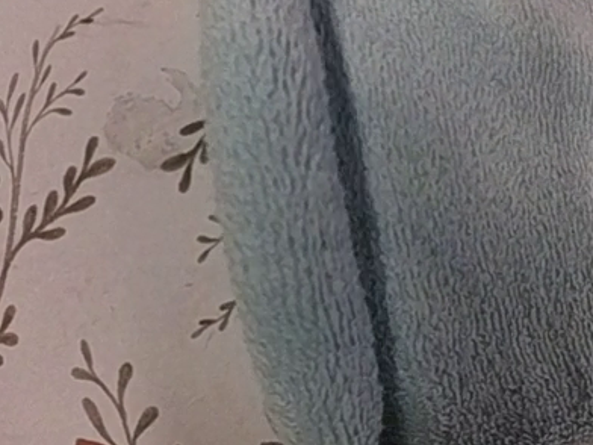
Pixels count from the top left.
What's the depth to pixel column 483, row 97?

4.4 inches

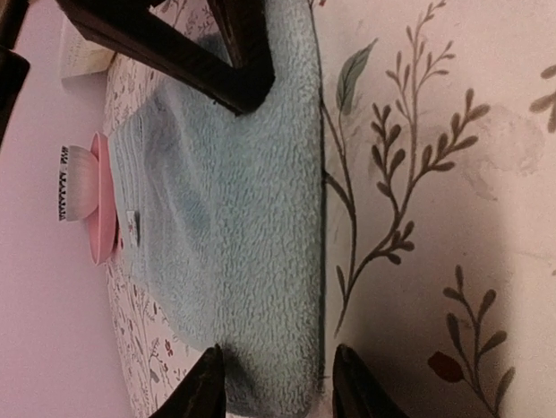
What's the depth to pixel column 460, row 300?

2.6 inches

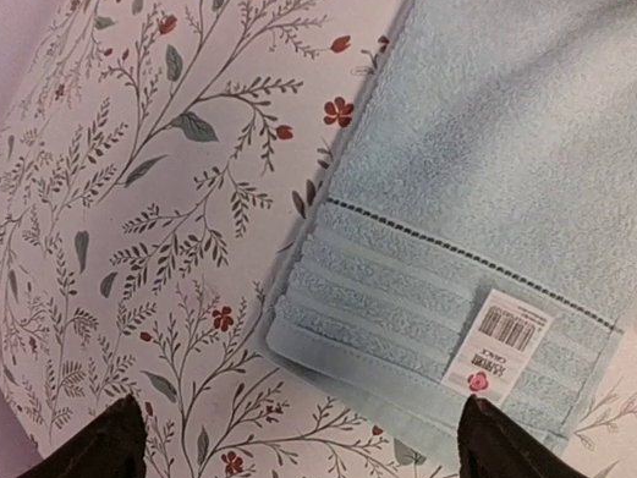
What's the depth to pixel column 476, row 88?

7.0 inches

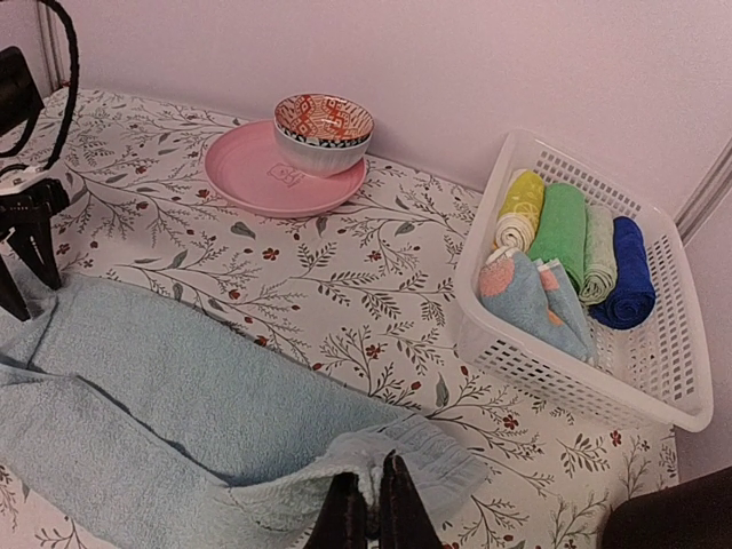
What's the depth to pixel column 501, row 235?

15.9 inches

